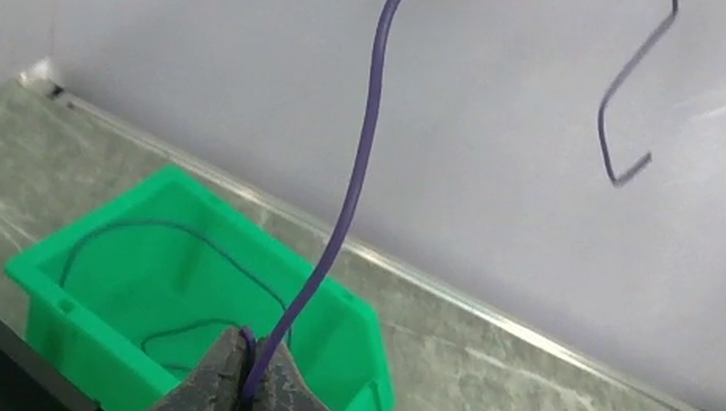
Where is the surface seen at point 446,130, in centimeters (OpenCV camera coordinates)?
(5.9, -5.3, 51.1)

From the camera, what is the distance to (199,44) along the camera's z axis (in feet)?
1.675

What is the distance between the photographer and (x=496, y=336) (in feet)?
1.671

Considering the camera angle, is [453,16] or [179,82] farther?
[179,82]

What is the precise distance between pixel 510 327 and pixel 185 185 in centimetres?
28.6

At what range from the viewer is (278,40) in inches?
19.59

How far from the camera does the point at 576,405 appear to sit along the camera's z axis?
19.30 inches

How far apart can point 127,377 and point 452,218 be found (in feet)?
1.091

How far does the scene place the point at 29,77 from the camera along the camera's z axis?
516 mm

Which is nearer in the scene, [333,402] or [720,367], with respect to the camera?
[333,402]

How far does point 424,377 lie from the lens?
0.446 m

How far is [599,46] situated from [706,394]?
1.057 feet

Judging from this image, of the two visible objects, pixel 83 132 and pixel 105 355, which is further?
pixel 83 132

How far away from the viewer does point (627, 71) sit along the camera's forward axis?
0.468 meters

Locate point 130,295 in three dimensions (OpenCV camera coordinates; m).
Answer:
(-0.138, 0.053, 0.385)

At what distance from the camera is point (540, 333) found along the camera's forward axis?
57.1cm

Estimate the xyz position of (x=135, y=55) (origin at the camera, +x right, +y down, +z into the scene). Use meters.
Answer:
(-0.180, -0.118, 0.526)

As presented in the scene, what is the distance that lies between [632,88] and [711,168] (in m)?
0.081

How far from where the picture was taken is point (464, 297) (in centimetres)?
53.8

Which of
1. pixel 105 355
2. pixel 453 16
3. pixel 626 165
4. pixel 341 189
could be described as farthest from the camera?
pixel 341 189

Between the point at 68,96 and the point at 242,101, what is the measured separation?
144 mm

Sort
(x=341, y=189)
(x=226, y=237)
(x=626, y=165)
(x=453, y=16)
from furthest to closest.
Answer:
(x=341, y=189), (x=626, y=165), (x=453, y=16), (x=226, y=237)

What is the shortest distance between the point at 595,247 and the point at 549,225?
0.039 m
